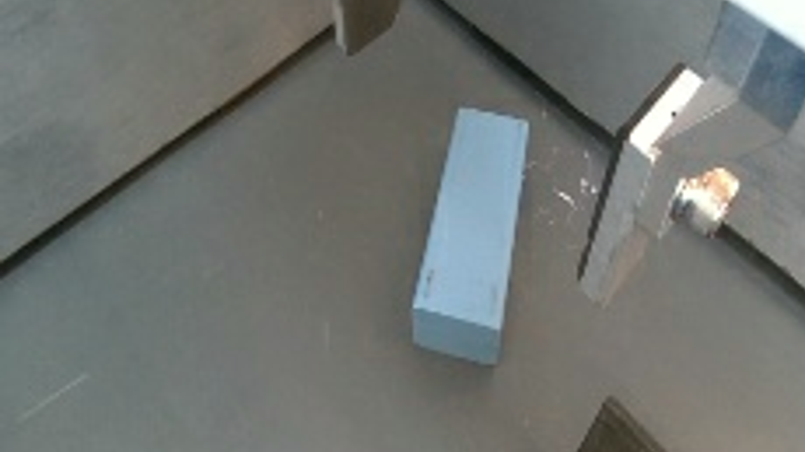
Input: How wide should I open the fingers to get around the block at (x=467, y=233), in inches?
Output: 1.6in, roughly.
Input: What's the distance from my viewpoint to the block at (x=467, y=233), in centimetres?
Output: The camera is 26.1cm from the block at (x=467, y=233).
